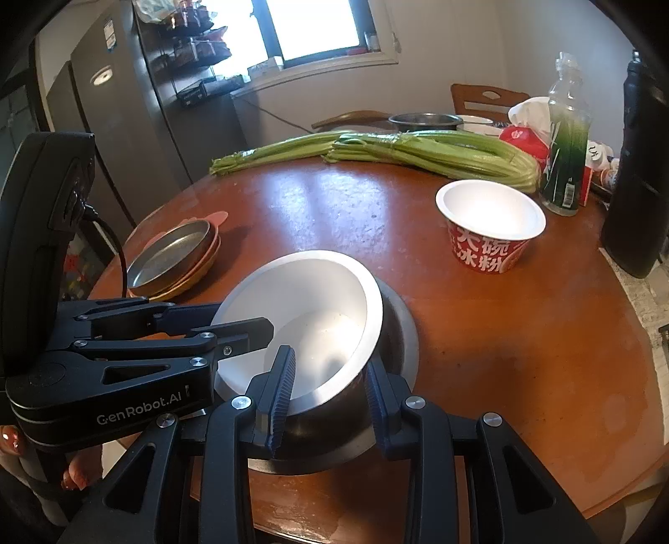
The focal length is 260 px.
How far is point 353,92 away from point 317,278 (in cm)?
135.8

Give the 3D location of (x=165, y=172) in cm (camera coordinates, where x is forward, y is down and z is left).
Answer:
(82.1, -46.3, 67.1)

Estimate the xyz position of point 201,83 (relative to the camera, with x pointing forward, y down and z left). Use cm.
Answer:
(71.6, -83.1, 52.9)

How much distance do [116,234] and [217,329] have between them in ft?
5.47

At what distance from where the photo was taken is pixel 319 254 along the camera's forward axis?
0.550ft

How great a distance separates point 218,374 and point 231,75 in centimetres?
137.8

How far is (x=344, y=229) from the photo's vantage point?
30.2 cm

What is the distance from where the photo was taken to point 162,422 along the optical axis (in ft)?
0.20

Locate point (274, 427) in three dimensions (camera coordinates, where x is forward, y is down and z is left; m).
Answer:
(0.073, 0.046, 0.018)

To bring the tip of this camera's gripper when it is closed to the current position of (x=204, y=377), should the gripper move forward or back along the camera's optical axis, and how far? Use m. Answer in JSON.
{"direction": "back", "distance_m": 0.051}

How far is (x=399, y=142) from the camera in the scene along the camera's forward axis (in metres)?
0.37

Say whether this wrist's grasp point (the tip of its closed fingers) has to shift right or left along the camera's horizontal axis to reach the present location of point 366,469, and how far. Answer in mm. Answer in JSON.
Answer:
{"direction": "right", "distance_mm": 20}

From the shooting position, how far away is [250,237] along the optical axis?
337 mm

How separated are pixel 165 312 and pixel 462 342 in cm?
20.4

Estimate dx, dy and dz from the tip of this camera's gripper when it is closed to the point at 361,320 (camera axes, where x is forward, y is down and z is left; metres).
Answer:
(0.031, -0.015, -0.019)

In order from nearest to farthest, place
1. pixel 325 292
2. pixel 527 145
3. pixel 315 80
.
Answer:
pixel 325 292
pixel 527 145
pixel 315 80

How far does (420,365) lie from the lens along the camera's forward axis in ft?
0.55

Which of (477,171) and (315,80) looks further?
(315,80)

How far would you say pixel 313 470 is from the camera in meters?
0.10

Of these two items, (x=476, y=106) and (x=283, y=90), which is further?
(x=283, y=90)

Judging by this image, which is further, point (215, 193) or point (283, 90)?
point (283, 90)

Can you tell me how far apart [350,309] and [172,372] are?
120 mm

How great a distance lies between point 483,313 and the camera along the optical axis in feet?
0.60

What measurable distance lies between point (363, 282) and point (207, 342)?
8.5 cm

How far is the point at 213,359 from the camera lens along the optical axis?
101 mm

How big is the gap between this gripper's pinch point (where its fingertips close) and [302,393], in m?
0.04

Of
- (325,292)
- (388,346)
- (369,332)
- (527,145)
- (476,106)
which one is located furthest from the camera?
(476,106)
